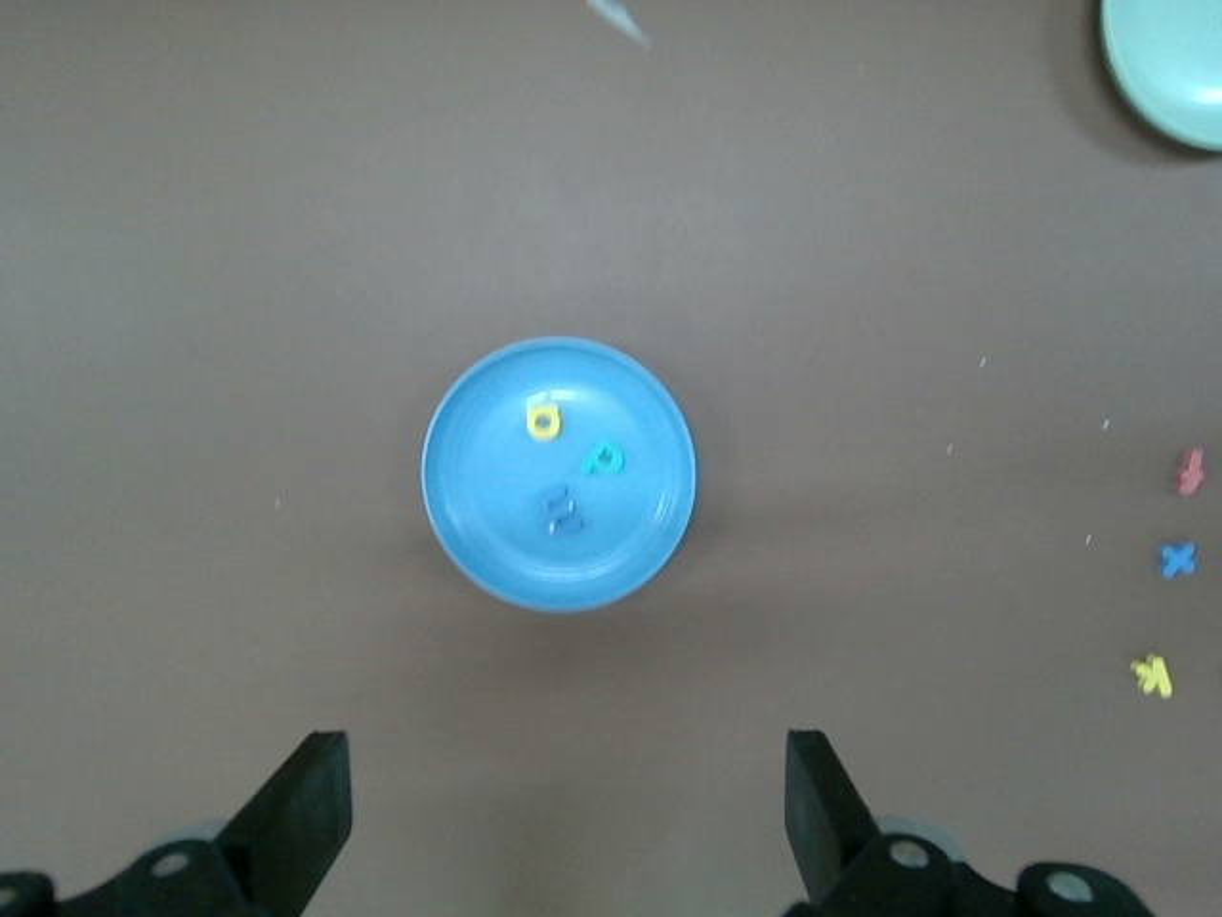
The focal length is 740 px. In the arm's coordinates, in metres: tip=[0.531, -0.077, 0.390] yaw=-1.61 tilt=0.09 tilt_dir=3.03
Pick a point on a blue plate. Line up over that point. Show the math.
Blue plate: at (558, 469)
Where the gripper would land: (606, 456)
Offset right in the picture ≈ -0.036 m
Offset up in the picture ≈ -0.008 m
Picture right, in the arm's axes = (cos(yaw), sin(yaw)) = (cos(-1.61), sin(-1.61)) = (-0.039, -0.999)
Picture up, in the arm's axes = (-sin(yaw), cos(yaw)) = (0.999, -0.039)
Move = offset right · picture right + offset up · picture up = -0.036 · (-0.039, -0.999) + (-0.008) · (0.999, -0.039) = (-0.007, 0.036) m
New position = tip + move = (0.531, -0.077) + (-0.007, 0.036) = (0.524, -0.041) m
Length of the move = √((-0.007)² + 0.036²) = 0.037 m
Lined up before the move (within 0.02 m)? 0.037 ≥ 0.02, so no
